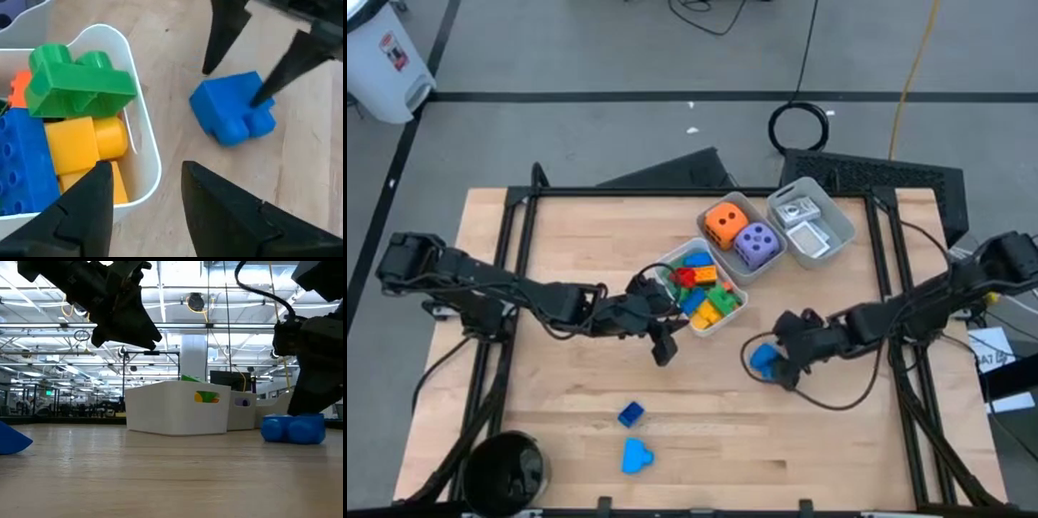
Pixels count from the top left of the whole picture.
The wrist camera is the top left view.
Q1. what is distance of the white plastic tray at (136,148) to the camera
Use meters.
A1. 0.201 meters

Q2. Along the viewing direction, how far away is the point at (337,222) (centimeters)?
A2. 30.4 centimeters

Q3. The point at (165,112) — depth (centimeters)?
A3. 31.0 centimeters

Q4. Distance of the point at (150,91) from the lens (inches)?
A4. 12.5 inches

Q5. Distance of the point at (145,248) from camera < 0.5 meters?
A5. yes

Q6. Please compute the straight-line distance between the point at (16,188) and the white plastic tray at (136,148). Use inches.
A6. 2.9 inches

